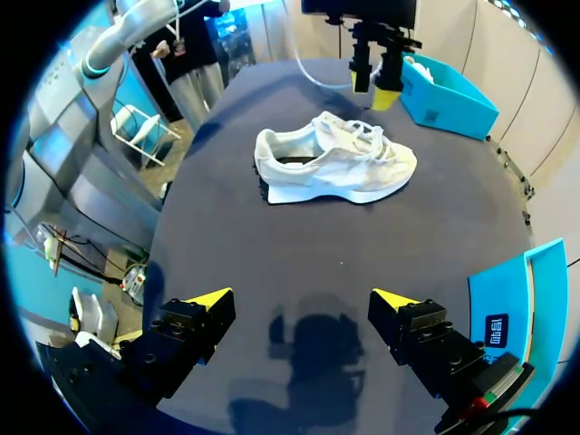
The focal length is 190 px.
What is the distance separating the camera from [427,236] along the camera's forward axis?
28.6cm

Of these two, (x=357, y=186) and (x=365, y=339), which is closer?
(x=365, y=339)

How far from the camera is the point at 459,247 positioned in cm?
26.8

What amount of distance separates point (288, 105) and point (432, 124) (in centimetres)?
42.0

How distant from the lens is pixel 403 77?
398mm

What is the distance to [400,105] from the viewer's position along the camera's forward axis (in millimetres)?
453

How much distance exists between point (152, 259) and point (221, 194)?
0.216 metres

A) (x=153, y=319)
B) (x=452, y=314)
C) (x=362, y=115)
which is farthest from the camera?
(x=362, y=115)

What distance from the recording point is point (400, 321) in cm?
7.4

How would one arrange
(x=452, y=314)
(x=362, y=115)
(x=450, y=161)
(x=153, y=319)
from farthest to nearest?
(x=362, y=115), (x=450, y=161), (x=153, y=319), (x=452, y=314)

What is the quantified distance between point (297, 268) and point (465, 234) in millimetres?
333

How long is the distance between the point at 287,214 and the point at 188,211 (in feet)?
0.722

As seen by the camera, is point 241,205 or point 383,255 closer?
point 383,255

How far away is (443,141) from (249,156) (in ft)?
1.662

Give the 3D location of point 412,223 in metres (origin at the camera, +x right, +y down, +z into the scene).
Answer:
(0.194, 0.001, 0.299)

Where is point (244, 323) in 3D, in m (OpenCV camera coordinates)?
(-0.091, 0.155, 0.257)

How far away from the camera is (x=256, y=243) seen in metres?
0.311

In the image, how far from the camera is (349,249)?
0.292 meters

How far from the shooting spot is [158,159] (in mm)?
1545

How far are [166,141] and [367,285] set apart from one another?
8.636 feet

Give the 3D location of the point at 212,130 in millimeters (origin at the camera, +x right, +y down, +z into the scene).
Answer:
(-266, -273, 468)

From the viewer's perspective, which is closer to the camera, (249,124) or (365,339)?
(365,339)

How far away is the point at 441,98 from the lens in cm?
30.7
